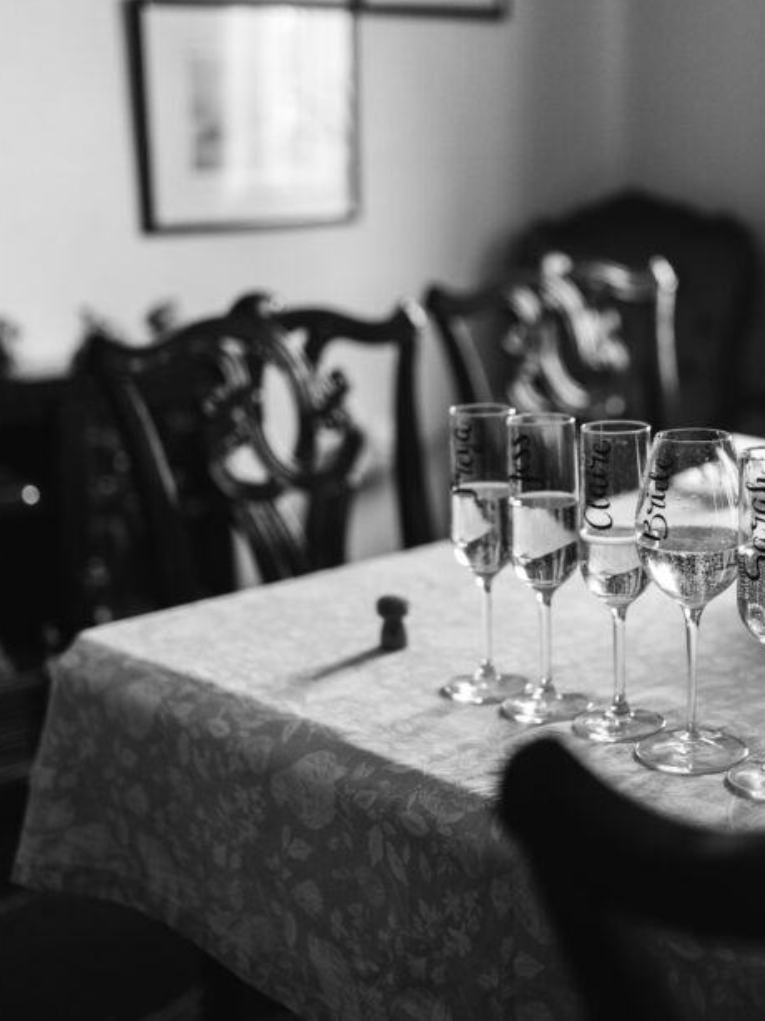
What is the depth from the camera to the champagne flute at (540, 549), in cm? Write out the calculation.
Opposite edges: (546, 412), (544, 724)
True size across the view ≈ 23.3 cm
Apparent size = √((546 − 544)² + (724 − 412)²) = 312 px
Focal length ≈ 1530 px
Depth = focal length × true size ÷ apparent size = 1530 × 23.3 ÷ 312 = 114.3 cm
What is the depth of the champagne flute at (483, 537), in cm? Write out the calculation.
Opposite edges: (483, 404), (483, 704)
True size across the view ≈ 23.8 cm
Apparent size = 704 − 404 = 300 px
Depth = focal length × true size ÷ apparent size = 1530 × 23.8 ÷ 300 = 121.4 cm
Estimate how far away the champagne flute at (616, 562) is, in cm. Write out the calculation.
Opposite edges: (619, 420), (616, 743)
True size across the view ≈ 22.9 cm
Apparent size = √((619 − 616)² + (743 − 420)²) = 323 px
Depth = focal length × true size ÷ apparent size = 1530 × 22.9 ÷ 323 = 108.5 cm
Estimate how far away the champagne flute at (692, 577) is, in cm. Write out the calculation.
Opposite edges: (690, 428), (690, 776)
True size across the view ≈ 22.8 cm
Apparent size = 776 − 428 = 348 px
Depth = focal length × true size ÷ apparent size = 1530 × 22.8 ÷ 348 = 100.2 cm
